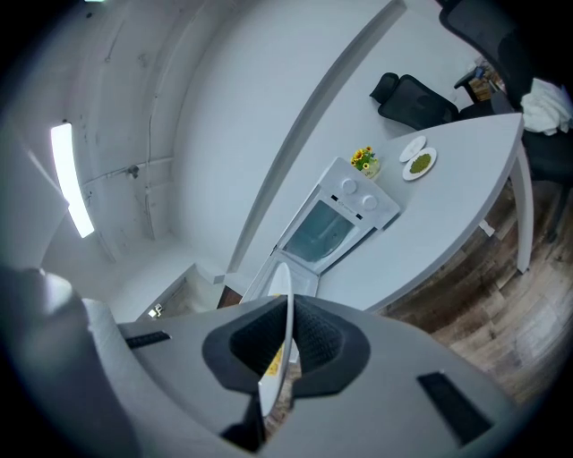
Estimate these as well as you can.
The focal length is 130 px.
depth to the point at 345,107: 0.97 m
nearer item, the point at 175,293 vs the point at 253,268: The point at 253,268
depth diff the point at 162,216 - the point at 207,165: 0.58 m
d_depth(the point at 179,224, the point at 239,233): 0.36 m
distance between the point at 207,165 and the point at 179,224: 1.53 m
real distance the point at 162,216 to the point at 239,233: 1.79 m
